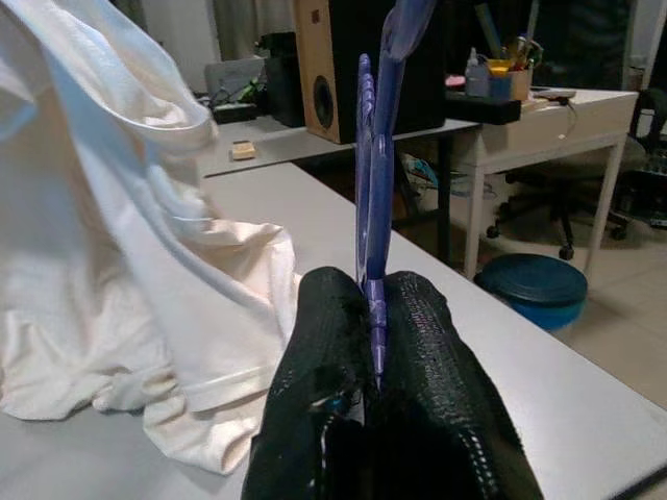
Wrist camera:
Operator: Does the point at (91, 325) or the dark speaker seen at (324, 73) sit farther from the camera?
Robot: dark speaker seen at (324, 73)
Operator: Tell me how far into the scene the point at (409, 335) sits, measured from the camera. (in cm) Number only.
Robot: 7.0
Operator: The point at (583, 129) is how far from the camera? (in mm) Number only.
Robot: 1077
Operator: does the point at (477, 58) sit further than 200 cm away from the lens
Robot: no
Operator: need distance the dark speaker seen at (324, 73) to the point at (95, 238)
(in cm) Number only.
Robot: 72.4
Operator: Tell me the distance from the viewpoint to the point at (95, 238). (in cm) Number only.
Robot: 29.5
